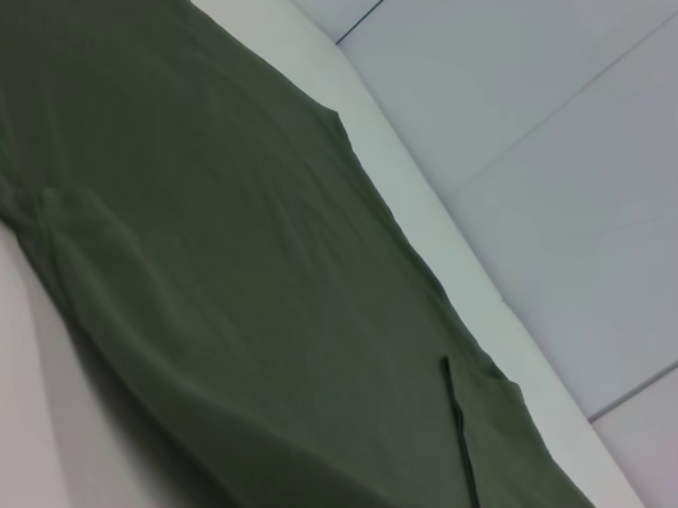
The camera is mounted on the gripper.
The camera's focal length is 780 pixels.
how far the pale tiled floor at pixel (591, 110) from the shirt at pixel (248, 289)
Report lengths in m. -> approximately 0.808 m
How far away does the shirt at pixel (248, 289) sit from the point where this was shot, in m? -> approximately 0.422 m
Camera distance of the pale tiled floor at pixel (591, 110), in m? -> approximately 1.090 m
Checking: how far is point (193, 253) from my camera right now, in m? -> approximately 0.399 m
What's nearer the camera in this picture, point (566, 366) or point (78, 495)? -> point (78, 495)
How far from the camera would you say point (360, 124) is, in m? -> approximately 1.045 m
